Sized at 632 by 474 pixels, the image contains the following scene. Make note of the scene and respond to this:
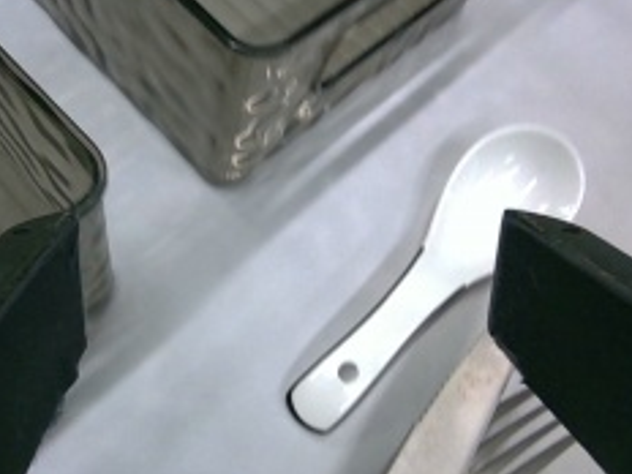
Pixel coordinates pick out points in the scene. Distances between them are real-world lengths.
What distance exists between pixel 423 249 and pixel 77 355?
0.450 ft

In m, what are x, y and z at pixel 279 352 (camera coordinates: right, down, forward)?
(-0.012, 0.037, 0.192)

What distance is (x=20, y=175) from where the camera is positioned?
188mm

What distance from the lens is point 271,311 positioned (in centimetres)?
19.6

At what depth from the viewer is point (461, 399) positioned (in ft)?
0.611

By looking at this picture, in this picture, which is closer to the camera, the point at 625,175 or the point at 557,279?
the point at 557,279

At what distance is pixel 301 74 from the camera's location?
0.168 meters

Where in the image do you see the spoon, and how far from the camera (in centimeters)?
[426, 273], 20.2 centimeters

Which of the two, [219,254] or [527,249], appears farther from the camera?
[219,254]

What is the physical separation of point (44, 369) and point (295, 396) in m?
0.114

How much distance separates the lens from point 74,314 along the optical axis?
91 mm

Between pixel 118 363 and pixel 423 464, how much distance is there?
9.4 cm

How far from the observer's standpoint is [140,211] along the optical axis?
0.197 m

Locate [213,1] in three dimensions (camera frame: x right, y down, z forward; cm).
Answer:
(-4.2, -9.7, 23.5)

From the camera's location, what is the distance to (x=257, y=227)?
8.11 inches

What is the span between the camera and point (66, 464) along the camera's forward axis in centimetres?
16.4

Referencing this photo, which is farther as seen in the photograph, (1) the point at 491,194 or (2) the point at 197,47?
(1) the point at 491,194

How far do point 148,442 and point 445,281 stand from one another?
0.107 meters
